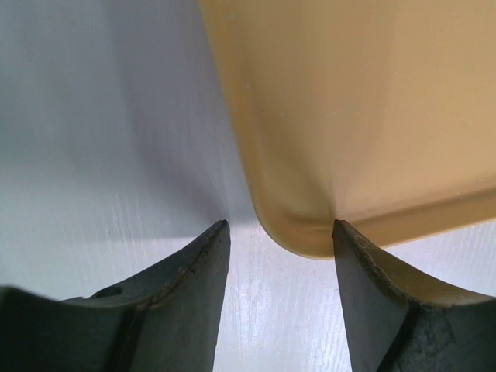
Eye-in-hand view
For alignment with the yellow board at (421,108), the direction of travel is right.
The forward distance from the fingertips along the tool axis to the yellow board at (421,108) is 32 millimeters.
